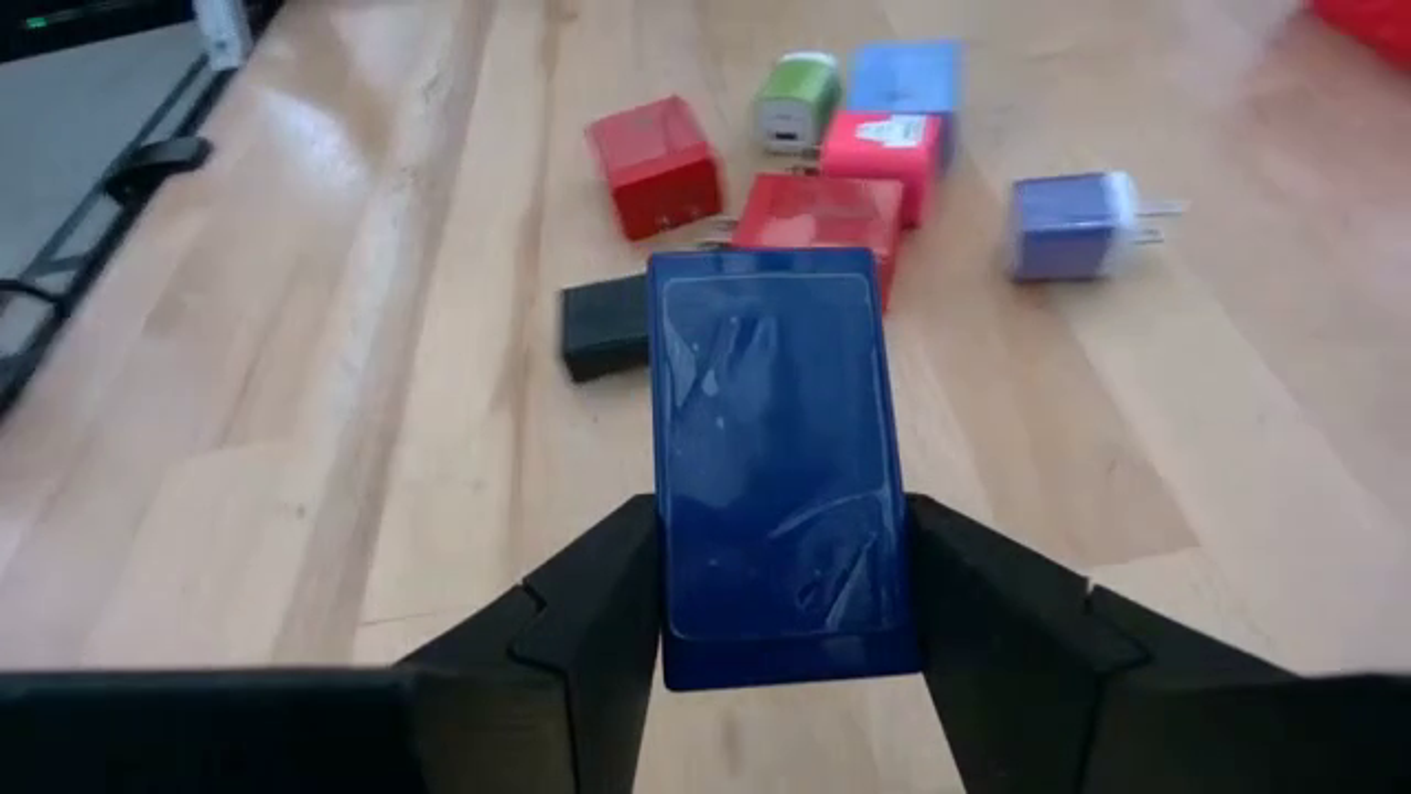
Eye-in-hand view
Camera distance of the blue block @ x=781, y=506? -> roughly 9.3 centimeters
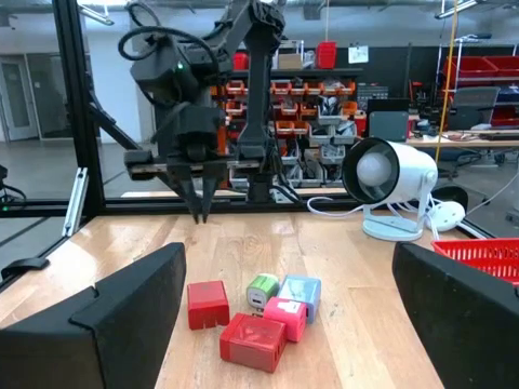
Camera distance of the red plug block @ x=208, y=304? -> roughly 38.2 centimeters
